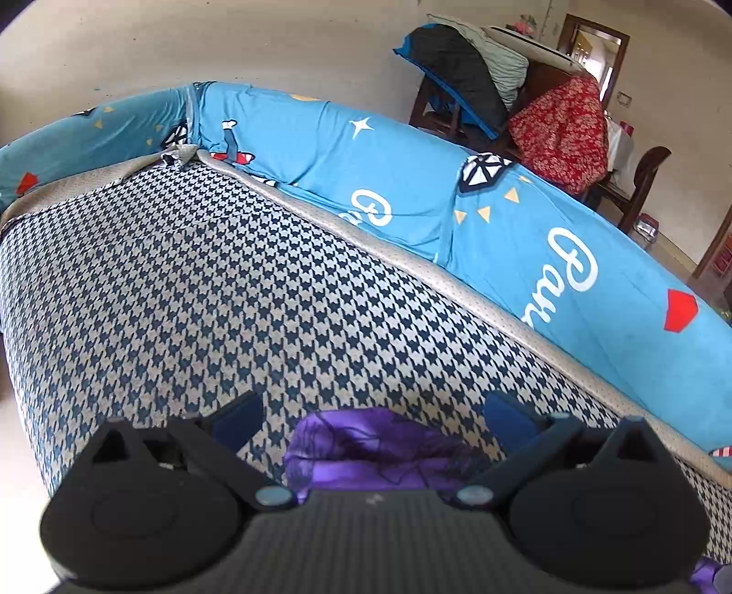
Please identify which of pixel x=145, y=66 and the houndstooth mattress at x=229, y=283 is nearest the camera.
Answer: The houndstooth mattress at x=229, y=283
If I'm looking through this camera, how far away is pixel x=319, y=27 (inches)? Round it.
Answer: 40 in
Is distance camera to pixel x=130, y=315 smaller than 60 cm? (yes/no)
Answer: Yes
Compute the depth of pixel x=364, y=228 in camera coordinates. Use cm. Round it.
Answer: 51 cm
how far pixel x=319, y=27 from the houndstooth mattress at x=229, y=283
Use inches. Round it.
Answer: 51 in
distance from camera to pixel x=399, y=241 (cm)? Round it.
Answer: 49 cm
